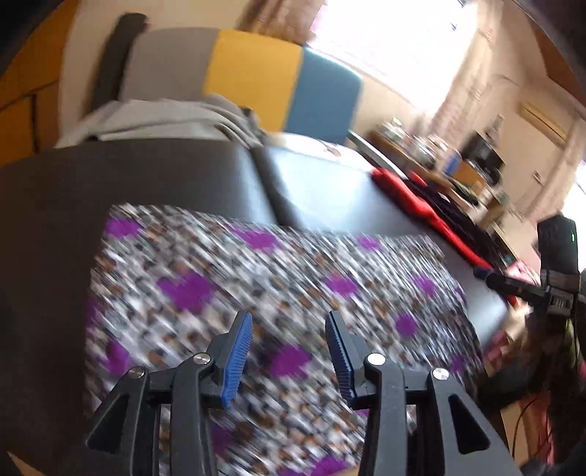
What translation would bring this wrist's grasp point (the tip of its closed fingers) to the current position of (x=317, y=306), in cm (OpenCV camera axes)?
(2.8, 1.3, 7.0)

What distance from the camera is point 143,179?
26.6cm

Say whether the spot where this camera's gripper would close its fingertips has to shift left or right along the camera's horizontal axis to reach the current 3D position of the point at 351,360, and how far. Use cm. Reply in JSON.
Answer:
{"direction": "right", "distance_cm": 2.5}

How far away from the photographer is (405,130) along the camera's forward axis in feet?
4.424

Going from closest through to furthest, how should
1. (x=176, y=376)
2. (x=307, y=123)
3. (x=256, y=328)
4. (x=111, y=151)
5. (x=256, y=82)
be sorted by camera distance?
(x=176, y=376) → (x=256, y=328) → (x=111, y=151) → (x=256, y=82) → (x=307, y=123)

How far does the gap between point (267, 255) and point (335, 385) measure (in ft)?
0.453

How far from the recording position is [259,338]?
167 mm

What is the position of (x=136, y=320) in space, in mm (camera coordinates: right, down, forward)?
(-116, 51, 140)

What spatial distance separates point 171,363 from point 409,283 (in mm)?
274

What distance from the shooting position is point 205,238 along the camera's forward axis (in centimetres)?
21.9

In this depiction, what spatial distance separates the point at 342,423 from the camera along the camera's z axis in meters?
0.135

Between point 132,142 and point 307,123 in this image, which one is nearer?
point 132,142

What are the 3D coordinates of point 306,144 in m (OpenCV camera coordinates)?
(0.074, -0.425, 0.796)

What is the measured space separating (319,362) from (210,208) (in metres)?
0.212

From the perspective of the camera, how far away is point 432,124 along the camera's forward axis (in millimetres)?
1241

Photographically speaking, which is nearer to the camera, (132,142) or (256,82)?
(132,142)

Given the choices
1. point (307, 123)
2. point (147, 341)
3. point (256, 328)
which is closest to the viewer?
point (147, 341)

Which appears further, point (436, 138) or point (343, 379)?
point (436, 138)

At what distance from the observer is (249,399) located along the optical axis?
13.4cm

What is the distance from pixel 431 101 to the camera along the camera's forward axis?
3.832 feet

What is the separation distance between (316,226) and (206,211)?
0.148m

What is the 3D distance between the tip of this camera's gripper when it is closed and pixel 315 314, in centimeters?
7.1

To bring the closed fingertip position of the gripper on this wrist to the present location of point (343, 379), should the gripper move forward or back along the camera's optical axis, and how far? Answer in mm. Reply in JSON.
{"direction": "back", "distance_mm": 52}

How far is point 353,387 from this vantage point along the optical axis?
0.068m

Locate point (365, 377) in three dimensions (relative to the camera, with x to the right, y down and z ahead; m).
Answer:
(0.029, 0.046, 0.071)

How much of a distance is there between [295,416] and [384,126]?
63.81 inches

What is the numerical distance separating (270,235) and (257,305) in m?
0.089
